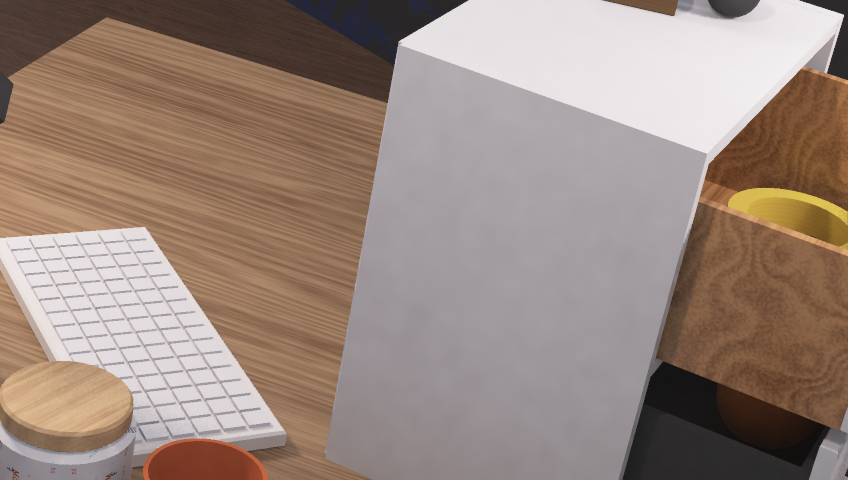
Q: Depth estimate for the keyboard at pixel <137, 335>, please. Round it.
A: 1.4 meters.
Q: How much farther off is the point at <344, 295> than the jar at pixel <66, 424>? Round it.
A: 0.4 meters.
Q: Camera-to-point at <374, 416> range? Round it.
A: 1.3 meters.
Q: closer one? the point at <307, 442> / the point at <669, 140>
A: The point at <669, 140>.
Q: Guess how far the point at <415, 391> is from the lens. Round it.
A: 1.2 meters.
Q: What distance is the point at <810, 350> from the camera at? Round it.
A: 1.1 meters.
Q: Depth of the point at <470, 423> from the viewer? Round it.
A: 1.2 meters.
Q: how far the keyboard at pixel <137, 335> from the jar at pixel <66, 424>
Round it.
A: 0.3 meters.
